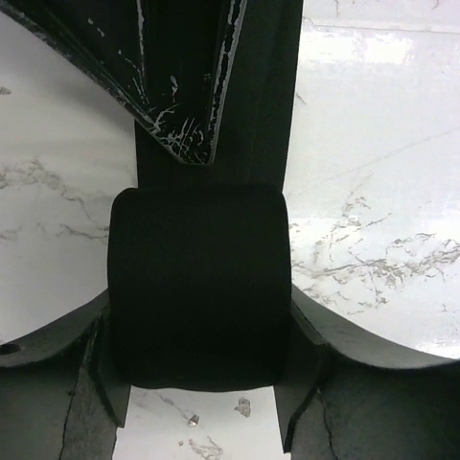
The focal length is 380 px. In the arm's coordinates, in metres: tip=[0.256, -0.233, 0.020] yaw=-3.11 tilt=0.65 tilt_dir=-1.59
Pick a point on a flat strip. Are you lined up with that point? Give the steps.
Flat strip: pixel (267, 105)
Where the gripper would land if lowered straight down: (201, 278)
Offset right in the picture ≈ 0.026 m
Offset up in the picture ≈ 0.065 m
Picture right, in the arm's axes = (cos(yaw), sin(yaw)) = (cos(-3.11), sin(-3.11)) = (-1.000, -0.032)
Picture up, in the arm's axes = (-sin(yaw), cos(yaw)) = (0.032, -1.000)
Move = offset right * picture right + offset up * picture up = 0.026 * (-1.000, -0.032) + 0.065 * (0.032, -1.000) = (-0.024, -0.066) m
New position = tip + move = (0.256, -0.233) + (-0.024, -0.066) = (0.232, -0.299) m
Length of the move = sqrt((-0.024)^2 + (-0.066)^2) = 0.070 m
Lined up (within 0.02 m)? 0.070 >= 0.02, so no
